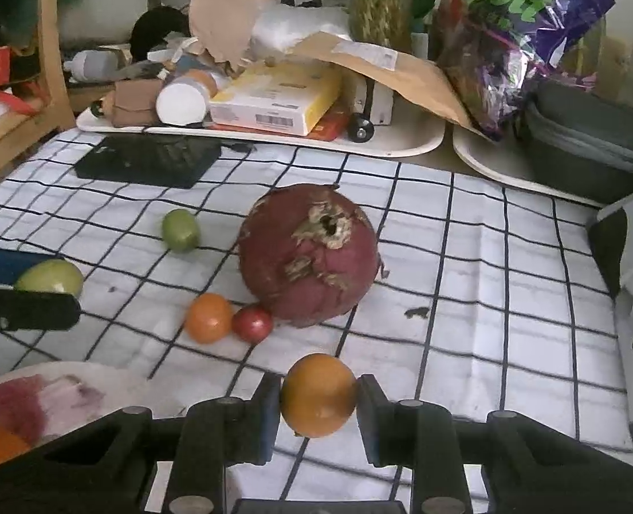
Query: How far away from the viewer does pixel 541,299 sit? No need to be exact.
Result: Roughly 10 in.
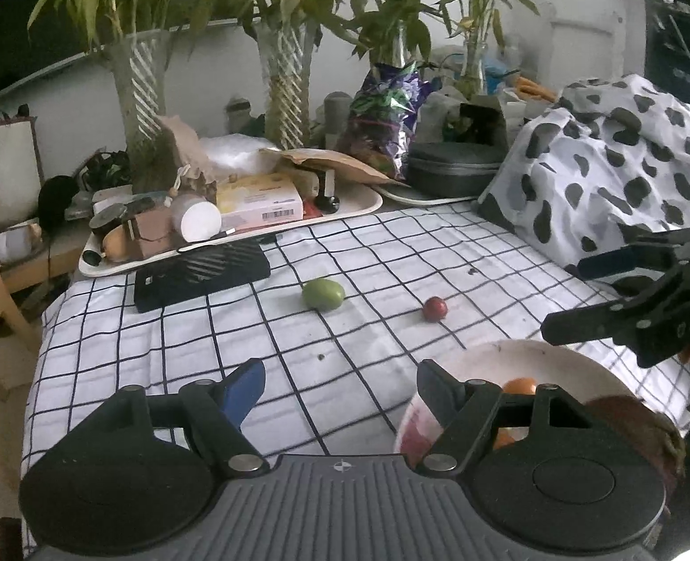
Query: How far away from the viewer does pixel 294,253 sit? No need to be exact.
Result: Roughly 14 in.
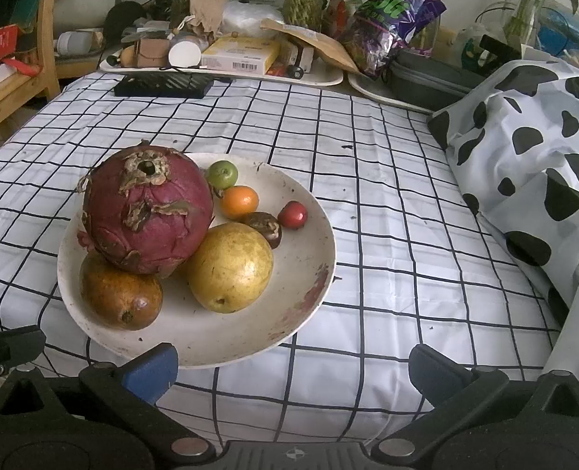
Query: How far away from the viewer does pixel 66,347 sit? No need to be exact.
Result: Roughly 8 in.
